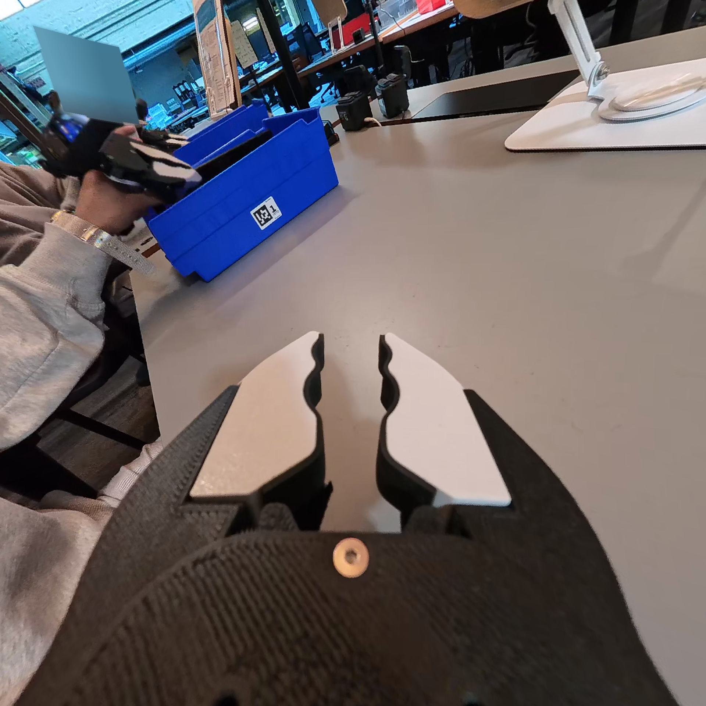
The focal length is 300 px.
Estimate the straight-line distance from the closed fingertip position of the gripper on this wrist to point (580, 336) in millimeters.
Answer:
140

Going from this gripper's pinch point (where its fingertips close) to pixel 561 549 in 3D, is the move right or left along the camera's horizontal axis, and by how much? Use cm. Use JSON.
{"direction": "right", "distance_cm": 4.0}

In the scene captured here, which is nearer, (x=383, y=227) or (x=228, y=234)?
(x=383, y=227)

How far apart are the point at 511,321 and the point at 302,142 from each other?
0.387 metres

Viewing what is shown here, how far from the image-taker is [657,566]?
0.366ft

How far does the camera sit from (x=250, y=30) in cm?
400.7

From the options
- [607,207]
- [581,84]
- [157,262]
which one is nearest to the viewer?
[607,207]

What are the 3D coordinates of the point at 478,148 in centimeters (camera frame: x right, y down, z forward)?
(16.1, -26.3, 38.1)

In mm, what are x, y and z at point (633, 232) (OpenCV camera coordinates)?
(198, -85, 210)

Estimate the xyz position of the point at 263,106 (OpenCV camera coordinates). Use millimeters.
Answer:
(-239, -658, 791)

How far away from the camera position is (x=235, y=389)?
0.093 meters

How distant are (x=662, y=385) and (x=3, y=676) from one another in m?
0.397

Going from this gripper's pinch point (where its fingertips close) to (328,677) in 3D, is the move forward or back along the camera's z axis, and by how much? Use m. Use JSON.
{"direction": "back", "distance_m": 0.107}

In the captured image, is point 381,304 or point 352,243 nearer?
point 381,304

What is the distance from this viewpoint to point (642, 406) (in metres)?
0.145

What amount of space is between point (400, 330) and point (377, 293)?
0.057 metres

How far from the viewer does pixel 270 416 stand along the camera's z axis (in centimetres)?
8.3

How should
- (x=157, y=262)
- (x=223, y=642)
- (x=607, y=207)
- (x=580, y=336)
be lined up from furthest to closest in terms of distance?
(x=157, y=262)
(x=607, y=207)
(x=580, y=336)
(x=223, y=642)

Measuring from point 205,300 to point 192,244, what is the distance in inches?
2.92

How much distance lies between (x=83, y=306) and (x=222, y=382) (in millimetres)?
228

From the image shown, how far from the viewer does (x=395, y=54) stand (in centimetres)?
59.1

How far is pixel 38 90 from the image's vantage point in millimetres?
4335

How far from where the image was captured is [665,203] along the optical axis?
214mm

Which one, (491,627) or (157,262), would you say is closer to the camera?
(491,627)

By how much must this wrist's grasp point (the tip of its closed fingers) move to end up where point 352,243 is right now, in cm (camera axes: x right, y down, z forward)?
(0.0, -12.2, 20.6)

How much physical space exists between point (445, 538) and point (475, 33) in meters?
2.259

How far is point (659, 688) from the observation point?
0.041m
